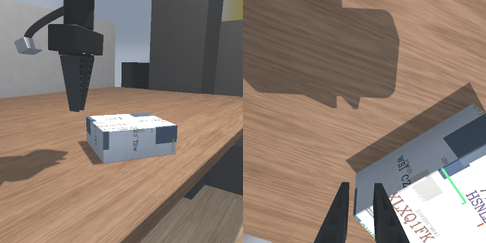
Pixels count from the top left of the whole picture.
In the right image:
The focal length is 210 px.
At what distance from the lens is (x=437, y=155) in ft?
0.596

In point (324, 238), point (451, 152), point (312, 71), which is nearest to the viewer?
point (324, 238)

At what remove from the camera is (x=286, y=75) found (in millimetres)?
202

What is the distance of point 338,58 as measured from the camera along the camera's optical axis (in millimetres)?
195

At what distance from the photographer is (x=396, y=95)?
0.208 meters

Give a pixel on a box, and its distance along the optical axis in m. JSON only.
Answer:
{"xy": [452, 183], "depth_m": 0.171}

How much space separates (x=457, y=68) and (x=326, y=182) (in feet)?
0.616

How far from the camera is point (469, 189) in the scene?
6.83 inches

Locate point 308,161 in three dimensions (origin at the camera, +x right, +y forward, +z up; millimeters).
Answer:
(-63, 239, -46)

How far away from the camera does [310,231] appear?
0.919 feet

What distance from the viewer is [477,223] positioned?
0.614ft

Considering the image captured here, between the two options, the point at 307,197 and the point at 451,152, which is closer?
the point at 451,152

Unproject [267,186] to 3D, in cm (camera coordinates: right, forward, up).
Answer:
(-11.7, 25.2, -7.8)

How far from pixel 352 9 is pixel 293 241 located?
0.294m

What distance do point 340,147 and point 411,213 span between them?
0.321 ft

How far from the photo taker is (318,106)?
0.699 ft

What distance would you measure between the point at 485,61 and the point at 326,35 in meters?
0.147

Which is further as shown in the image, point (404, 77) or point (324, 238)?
point (404, 77)
